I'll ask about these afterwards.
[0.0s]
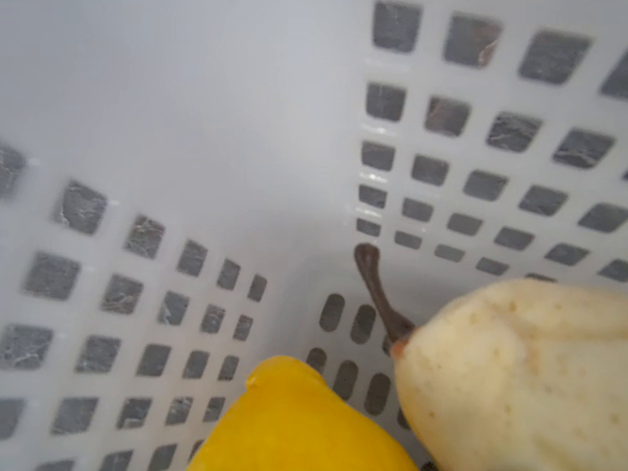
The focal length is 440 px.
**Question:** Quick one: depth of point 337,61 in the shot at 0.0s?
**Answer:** Roughly 7.2 centimeters.

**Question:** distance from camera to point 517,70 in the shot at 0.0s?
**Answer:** I'd say 6.6 centimeters.

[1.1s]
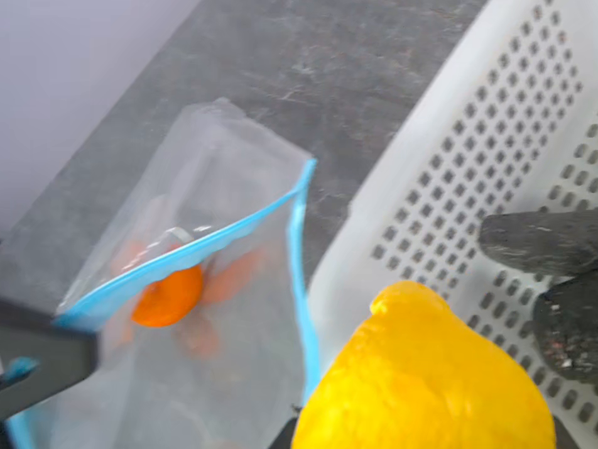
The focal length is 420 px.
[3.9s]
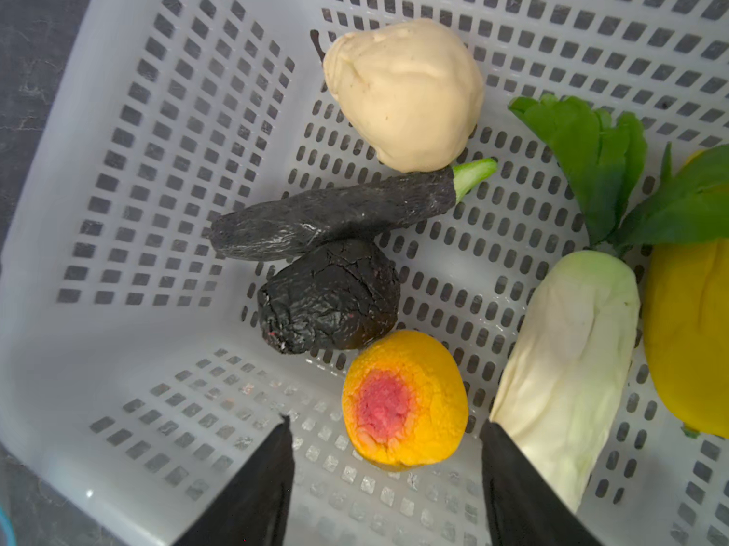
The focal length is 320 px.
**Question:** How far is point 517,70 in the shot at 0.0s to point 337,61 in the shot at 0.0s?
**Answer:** Just about 2.6 centimeters.

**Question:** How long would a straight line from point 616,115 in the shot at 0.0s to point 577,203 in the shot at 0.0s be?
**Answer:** Close to 2.0 centimeters.

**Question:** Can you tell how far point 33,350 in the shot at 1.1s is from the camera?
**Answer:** Point 33,350 in the shot at 1.1s sits about 17.6 centimeters away.

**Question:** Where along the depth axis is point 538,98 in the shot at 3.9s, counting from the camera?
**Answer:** Somewhere near 17.6 centimeters.

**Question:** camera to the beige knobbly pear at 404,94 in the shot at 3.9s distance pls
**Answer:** About 14.0 centimeters.

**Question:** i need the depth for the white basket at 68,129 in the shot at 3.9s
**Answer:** Approximately 14.4 centimeters.

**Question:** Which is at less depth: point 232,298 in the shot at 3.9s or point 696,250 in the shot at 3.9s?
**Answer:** Point 696,250 in the shot at 3.9s is nearer the lens.

